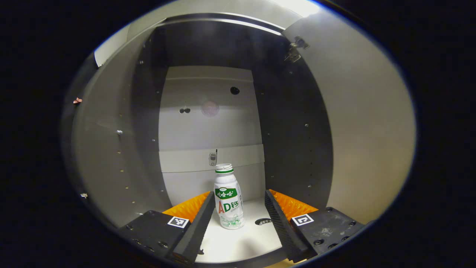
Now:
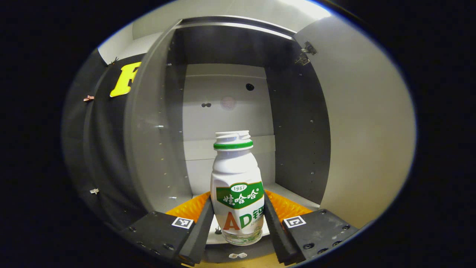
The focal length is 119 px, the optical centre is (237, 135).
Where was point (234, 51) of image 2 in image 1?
[217, 51]
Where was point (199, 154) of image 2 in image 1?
[177, 166]
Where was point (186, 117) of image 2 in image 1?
[162, 124]
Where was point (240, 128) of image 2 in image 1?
[223, 136]
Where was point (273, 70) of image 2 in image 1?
[261, 71]
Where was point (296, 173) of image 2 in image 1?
[289, 187]
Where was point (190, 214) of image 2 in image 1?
on the gripper
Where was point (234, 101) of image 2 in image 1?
[216, 106]
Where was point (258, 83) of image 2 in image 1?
[244, 86]
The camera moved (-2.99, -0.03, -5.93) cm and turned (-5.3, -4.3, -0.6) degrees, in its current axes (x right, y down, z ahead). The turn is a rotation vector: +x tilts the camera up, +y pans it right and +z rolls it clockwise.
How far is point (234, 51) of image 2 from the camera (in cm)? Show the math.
Same point in image 1: (217, 51)
Lens distortion: too large to triangulate
Depth by eye ~ 34.0 cm
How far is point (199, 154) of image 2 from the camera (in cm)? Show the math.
Same point in image 1: (177, 166)
Lens distortion: too large to triangulate
Depth by eye ~ 41.6 cm
